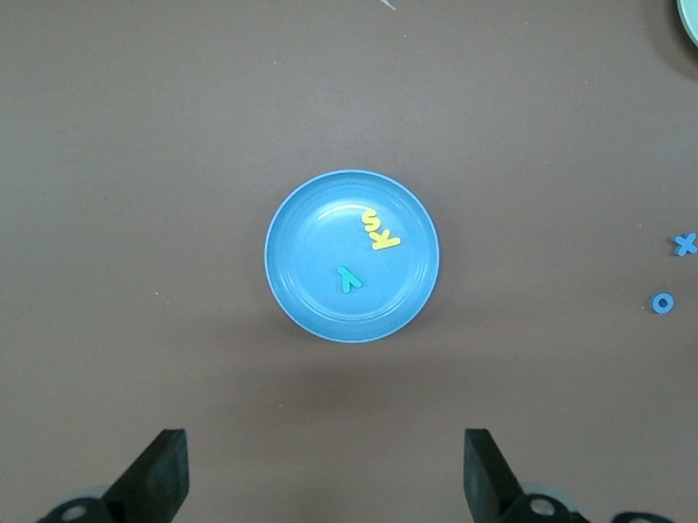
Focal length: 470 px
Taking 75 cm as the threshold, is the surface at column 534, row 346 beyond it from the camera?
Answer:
No
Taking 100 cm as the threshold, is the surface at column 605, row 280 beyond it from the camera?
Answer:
No
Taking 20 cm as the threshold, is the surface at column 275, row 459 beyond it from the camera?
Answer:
Yes
